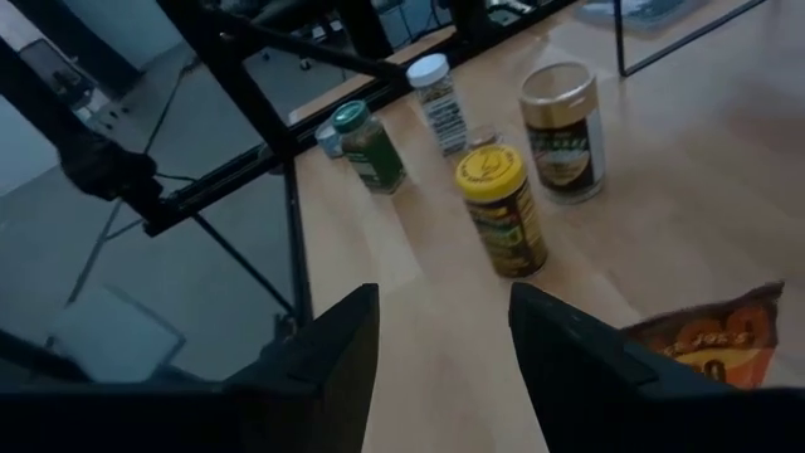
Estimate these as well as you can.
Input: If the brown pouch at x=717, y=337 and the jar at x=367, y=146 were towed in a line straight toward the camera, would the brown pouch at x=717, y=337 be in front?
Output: Yes
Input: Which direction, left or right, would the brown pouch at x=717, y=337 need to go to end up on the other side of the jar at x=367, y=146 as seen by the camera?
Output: Left
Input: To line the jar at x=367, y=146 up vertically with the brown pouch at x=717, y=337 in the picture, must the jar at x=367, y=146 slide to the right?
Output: Yes
